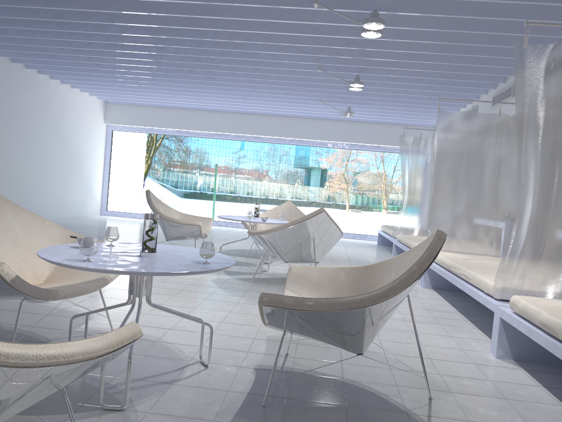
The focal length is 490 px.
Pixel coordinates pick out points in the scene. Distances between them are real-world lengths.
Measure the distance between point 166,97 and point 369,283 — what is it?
7739mm

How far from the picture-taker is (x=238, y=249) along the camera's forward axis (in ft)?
22.5

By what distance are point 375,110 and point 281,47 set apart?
3.78 meters

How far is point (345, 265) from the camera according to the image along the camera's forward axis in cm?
626

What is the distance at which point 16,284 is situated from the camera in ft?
6.82

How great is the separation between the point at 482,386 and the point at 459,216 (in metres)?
2.91

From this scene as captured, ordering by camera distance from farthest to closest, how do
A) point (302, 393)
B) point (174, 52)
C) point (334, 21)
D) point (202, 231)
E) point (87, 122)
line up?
point (87, 122) → point (174, 52) → point (202, 231) → point (334, 21) → point (302, 393)

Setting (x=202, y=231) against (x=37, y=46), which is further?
(x=37, y=46)

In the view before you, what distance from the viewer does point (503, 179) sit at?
501 centimetres

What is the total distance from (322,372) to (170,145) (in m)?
10.6

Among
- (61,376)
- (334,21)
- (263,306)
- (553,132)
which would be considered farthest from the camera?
(334,21)

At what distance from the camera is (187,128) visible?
10.4 metres

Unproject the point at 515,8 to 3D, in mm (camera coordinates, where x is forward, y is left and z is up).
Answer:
(4026, -1936, 1673)

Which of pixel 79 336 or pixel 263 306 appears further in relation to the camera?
pixel 79 336

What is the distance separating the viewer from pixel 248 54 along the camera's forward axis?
236 inches

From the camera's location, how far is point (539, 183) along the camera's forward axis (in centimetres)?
282

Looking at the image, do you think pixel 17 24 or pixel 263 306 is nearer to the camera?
pixel 263 306

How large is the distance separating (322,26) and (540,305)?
3.44 metres

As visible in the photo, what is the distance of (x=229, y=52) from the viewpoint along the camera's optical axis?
19.7 feet

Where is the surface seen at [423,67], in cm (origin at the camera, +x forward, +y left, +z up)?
(580, -170, 171)

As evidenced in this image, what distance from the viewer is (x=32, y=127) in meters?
8.02

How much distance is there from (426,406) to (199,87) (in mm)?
7048

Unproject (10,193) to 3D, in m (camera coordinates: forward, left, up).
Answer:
(7.62, 4.24, 0.27)
